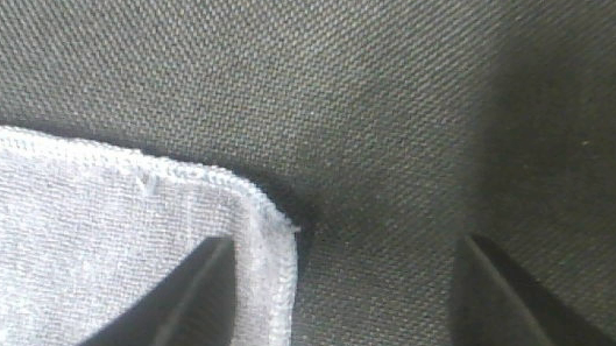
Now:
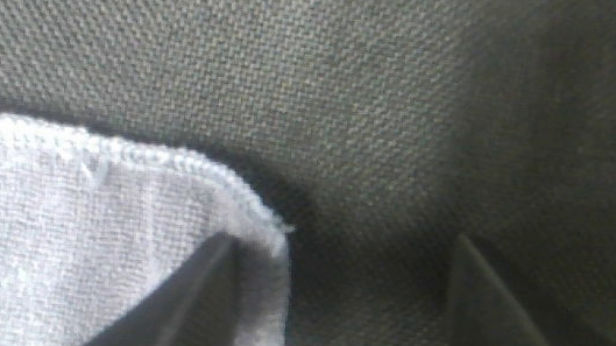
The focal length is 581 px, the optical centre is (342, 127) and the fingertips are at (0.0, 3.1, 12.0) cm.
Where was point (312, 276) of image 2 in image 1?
[316, 265]
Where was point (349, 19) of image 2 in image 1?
[345, 64]
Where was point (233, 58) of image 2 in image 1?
[254, 95]
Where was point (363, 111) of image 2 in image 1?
[356, 136]
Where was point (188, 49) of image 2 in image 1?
[219, 88]
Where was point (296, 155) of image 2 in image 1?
[303, 171]
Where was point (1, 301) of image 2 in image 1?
[69, 287]
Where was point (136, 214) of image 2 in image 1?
[178, 218]
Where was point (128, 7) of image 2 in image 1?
[173, 56]
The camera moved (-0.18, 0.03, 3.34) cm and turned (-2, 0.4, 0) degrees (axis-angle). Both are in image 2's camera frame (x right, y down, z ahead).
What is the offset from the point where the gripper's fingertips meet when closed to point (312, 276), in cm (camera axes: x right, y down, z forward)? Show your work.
Match in image 1: (316, 265)
Lens distortion: small
With the camera's turn undone = (316, 265) rotated by (2, -0.4, 0) degrees = (312, 244)
Parallax in y = 244 - 276 = -32 px
Pixels from centre = 244 - 127 = 117 px
Depth = (focal length · move down - pixels from centre · move ahead) / parallax = (581 · 0.03 - 117 · 3.34) / (-32) = (17.43 - 390.78) / (-32) = -373.35 / (-32) = 11.7 cm
Right of the camera = (x - centre x) · depth / focal length = (312 - 342) · 11.7 / 581 = -0.6 cm
Down from the camera = (y - centre y) · depth / focal length = (276 - 127) · 11.7 / 581 = 3.0 cm
From the fingertips = (right, down, depth) - fingertips = (-0.6, 3.0, 11.7) - (0.0, 3.1, 12.0) = (-0.6, -0.1, -0.3) cm
Between the fingers? yes
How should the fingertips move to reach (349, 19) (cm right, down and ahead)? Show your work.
Match in image 1: (345, 64)
Lens distortion: small
With the camera's turn undone = (345, 64) rotated by (2, -0.4, 0) degrees = (341, 43)
Parallax in y = 43 - 19 = 24 px
Pixels from centre = 43 - 127 = -84 px
Depth = (focal length · move down - pixels from centre · move ahead) / parallax = (581 · 0.03 - (-84) · 3.34) / 24 = (17.43 - (-280.56)) / 24 = 297.99 / 24 = 12.4 cm
Right of the camera = (x - centre x) · depth / focal length = (349 - 342) · 12.4 / 581 = 0.1 cm
Down from the camera = (y - centre y) · depth / focal length = (19 - 127) · 12.4 / 581 = -2.3 cm
From the fingertips = (right, down, depth) - fingertips = (0.1, -2.3, 12.4) - (0.0, 3.1, 12.0) = (0.1, -5.4, 0.4) cm
Between the fingers? no
